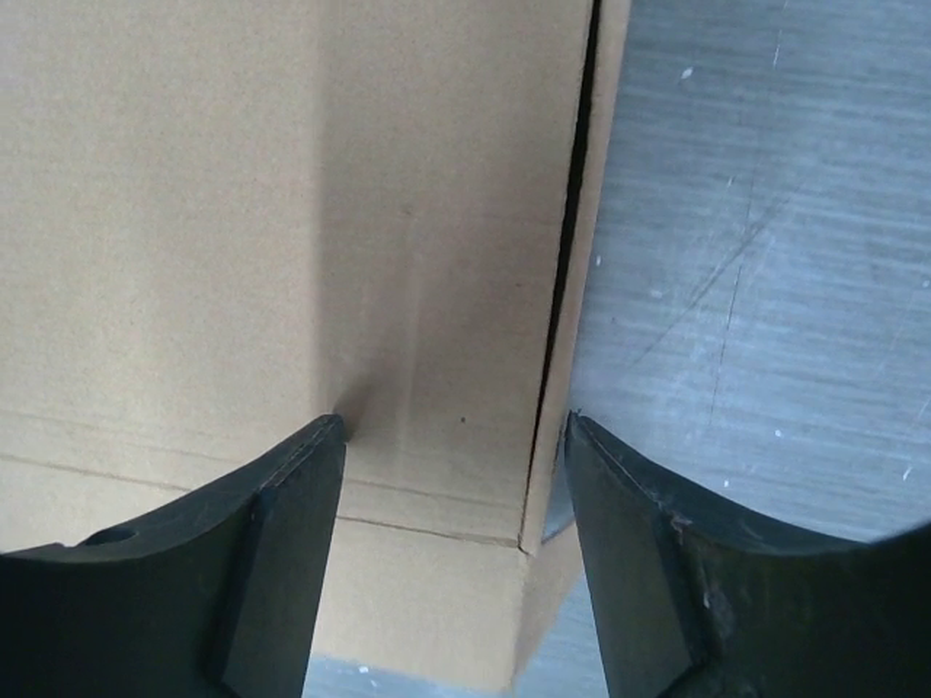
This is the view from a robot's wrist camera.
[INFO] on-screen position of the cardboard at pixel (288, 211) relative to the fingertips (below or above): Above.
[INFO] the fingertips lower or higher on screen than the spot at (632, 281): Lower.
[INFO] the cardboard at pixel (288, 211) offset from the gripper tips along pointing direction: 1.1 inches.
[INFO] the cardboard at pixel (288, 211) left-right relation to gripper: Left.
